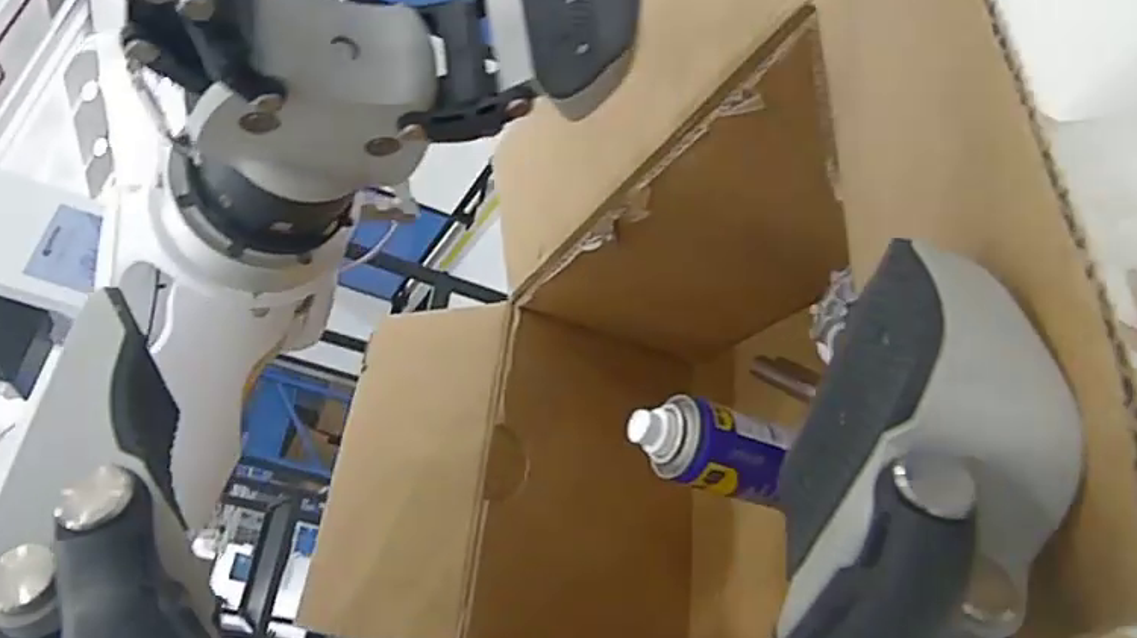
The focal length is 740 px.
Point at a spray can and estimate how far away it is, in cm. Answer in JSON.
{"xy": [701, 444], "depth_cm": 35.9}
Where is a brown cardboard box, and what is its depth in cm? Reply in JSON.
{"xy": [773, 132], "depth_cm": 33.9}
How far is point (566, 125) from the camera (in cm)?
46.2
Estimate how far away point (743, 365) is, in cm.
49.9
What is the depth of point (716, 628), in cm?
43.5
